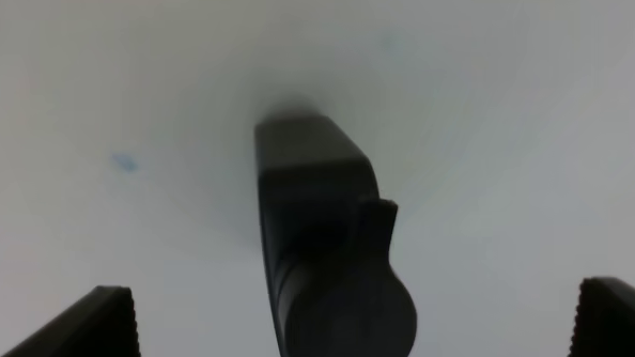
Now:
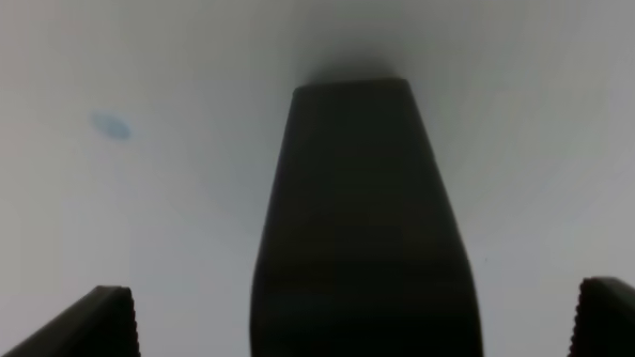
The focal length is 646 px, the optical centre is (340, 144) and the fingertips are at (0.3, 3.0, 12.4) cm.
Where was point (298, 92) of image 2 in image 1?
[257, 127]
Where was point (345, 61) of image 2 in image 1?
[286, 106]
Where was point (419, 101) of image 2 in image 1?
[340, 125]
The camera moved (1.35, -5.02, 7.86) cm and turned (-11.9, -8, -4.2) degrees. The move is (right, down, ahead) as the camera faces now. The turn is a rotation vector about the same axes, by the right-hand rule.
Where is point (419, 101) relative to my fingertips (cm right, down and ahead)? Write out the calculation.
Match in image 1: (340, 125)
Lens distortion: small
Corrected for the turn = (340, 125) rotated by (11.9, 8, 4.2) degrees = (439, -10)
Disparity in y = -10 - 101 = -111 px
Pixels from centre = -10 - 144 = -154 px
Depth = (focal length * move down - pixels from centre * move ahead) / disparity = (646 * (-5.02) - (-154) * 7.86) / (-111) = (-3242.92 - (-1210.44)) / (-111) = -2032.48 / (-111) = 18.3 cm
Right of the camera = (x - centre x) * depth / focal length = (419 - 340) * 18.3 / 646 = 2.2 cm
Down from the camera = (y - centre y) * depth / focal length = (101 - 144) * 18.3 / 646 = -1.2 cm
From the fingertips = (right, down, depth) - fingertips = (2.2, -1.2, 18.3) - (0.3, 3.0, 12.4) = (1.9, -4.2, 5.9) cm
Would closing now pinch that exact spot? no
